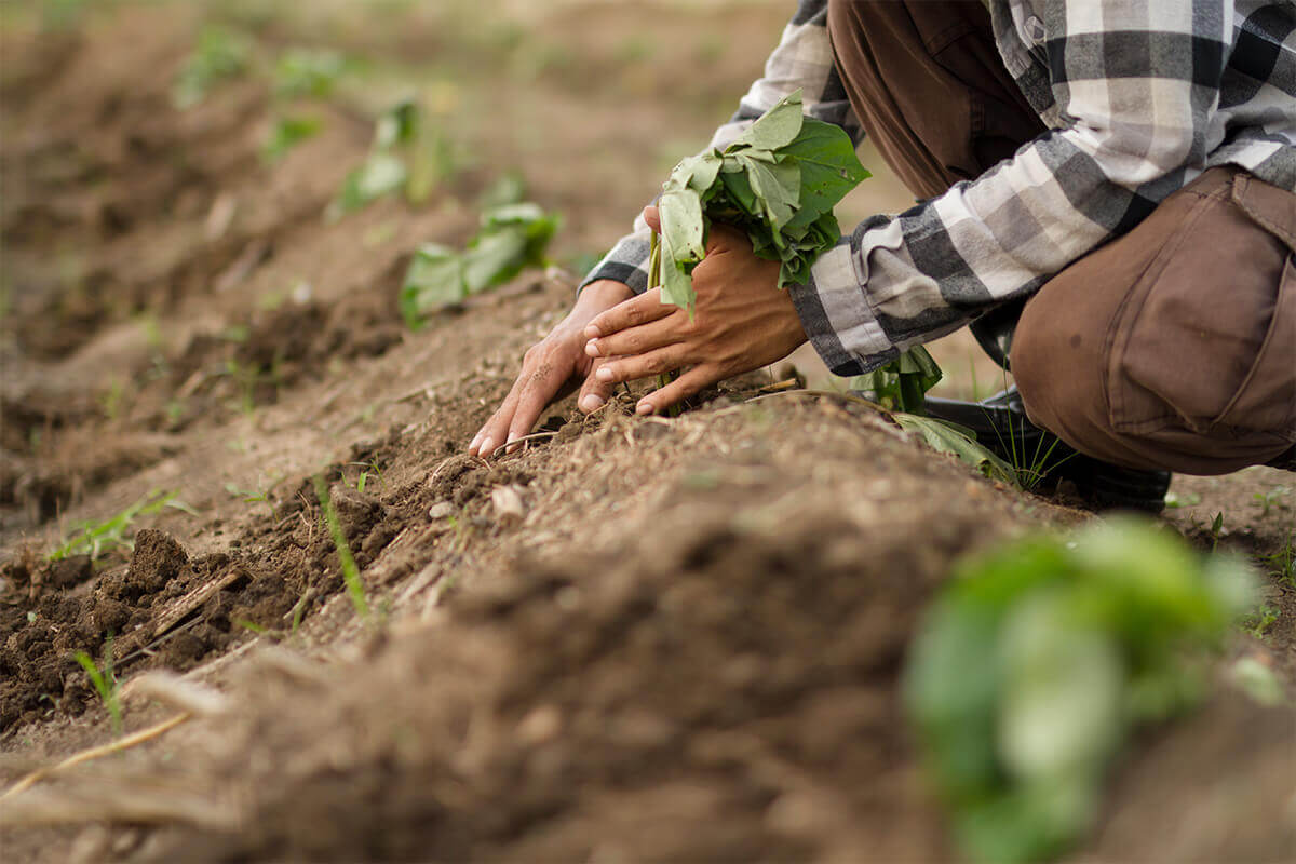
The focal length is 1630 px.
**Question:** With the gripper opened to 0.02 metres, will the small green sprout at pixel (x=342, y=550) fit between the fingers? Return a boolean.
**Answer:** True

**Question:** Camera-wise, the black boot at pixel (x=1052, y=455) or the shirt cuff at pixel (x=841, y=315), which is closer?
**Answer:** shirt cuff

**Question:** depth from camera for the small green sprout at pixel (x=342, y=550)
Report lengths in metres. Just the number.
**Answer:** 1.23

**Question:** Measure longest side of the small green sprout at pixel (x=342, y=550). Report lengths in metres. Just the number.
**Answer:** 0.11

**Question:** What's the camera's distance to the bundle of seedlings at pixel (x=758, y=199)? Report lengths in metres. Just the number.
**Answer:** 1.29

